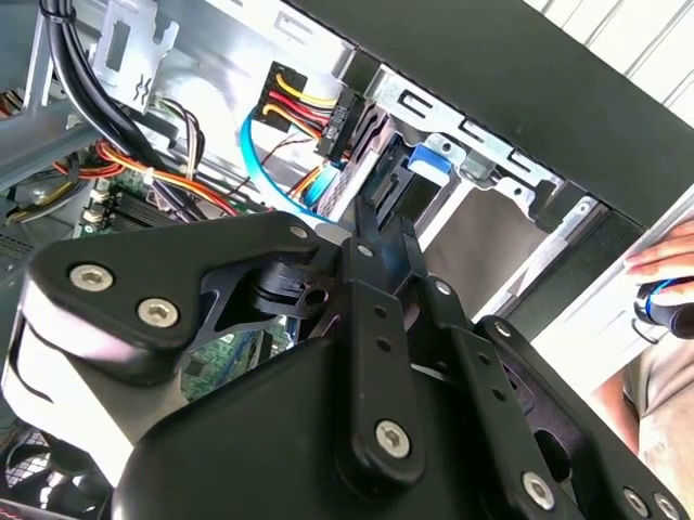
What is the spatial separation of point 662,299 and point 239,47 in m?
0.39

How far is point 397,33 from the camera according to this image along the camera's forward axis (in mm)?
132

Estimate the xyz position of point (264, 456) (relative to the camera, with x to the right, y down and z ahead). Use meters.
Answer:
(-0.012, 0.028, 0.061)

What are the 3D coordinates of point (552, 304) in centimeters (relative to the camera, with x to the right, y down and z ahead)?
(8.9, 2.0, 18.4)

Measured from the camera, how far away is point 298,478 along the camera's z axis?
2.36 inches

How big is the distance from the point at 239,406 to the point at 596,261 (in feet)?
0.53

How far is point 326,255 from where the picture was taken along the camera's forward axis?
0.391ft

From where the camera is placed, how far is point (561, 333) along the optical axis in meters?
0.42

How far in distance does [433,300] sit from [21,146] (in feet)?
0.73

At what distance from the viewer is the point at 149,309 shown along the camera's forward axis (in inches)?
2.74

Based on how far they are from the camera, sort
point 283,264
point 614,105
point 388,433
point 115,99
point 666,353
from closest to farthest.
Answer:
point 388,433
point 283,264
point 614,105
point 115,99
point 666,353

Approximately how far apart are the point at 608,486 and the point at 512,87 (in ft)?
0.38

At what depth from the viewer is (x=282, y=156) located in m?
0.33

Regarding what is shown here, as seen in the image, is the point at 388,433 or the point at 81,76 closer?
the point at 388,433

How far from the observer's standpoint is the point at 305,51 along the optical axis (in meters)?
0.14

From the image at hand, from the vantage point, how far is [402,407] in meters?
0.07

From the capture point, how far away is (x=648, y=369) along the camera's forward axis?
1.793ft

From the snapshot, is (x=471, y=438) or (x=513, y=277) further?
(x=513, y=277)

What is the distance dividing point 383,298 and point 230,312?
0.123 feet

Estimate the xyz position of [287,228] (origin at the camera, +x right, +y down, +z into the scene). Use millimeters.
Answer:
(-15, -8, 113)

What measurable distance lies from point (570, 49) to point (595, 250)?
0.08 metres

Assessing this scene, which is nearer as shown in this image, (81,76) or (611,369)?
(81,76)

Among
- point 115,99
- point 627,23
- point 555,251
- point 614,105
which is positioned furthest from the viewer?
point 627,23
